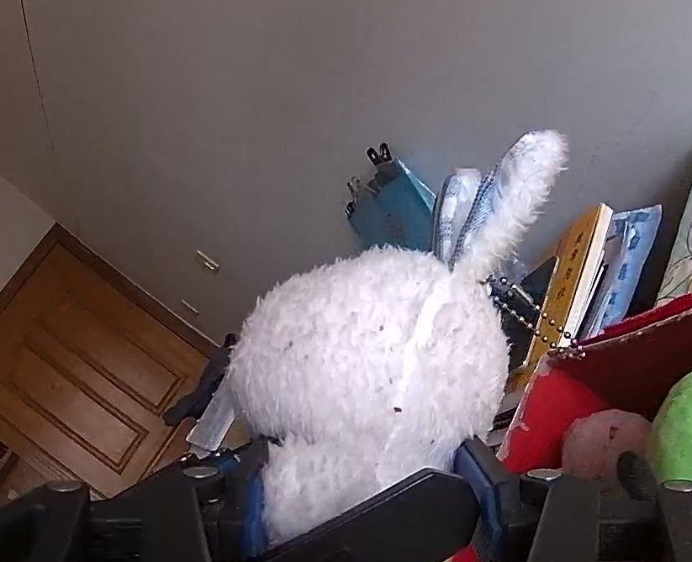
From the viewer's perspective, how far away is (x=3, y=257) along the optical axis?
2.535m

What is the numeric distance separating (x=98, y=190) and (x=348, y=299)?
197.6 centimetres

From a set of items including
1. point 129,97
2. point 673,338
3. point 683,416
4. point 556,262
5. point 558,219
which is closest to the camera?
point 683,416

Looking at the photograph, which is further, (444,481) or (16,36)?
(16,36)

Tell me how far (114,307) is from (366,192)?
1.931m

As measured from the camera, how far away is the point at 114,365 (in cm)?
259.6

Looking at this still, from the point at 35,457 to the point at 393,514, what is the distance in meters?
2.729

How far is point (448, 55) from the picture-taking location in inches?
30.79

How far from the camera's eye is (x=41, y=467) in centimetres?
237.7

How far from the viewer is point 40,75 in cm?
149.0

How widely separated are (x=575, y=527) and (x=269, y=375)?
0.257 feet

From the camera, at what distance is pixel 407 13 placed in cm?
76.2

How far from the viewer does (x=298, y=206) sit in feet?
4.312

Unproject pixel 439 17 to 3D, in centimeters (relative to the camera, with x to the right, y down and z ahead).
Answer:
(11.5, -33.4, 73.9)

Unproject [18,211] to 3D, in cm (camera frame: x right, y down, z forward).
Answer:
(-151.0, -32.5, 260.2)

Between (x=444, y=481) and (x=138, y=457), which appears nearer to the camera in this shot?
(x=444, y=481)

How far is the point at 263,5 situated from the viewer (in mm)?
887

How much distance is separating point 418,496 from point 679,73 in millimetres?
664

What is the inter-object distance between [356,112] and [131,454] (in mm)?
2048

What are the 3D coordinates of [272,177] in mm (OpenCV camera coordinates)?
(-151, -213, 1281)

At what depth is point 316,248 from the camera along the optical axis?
141.7 centimetres

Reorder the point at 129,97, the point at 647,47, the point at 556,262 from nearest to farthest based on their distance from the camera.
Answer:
the point at 647,47 → the point at 556,262 → the point at 129,97

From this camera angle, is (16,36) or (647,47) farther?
(16,36)
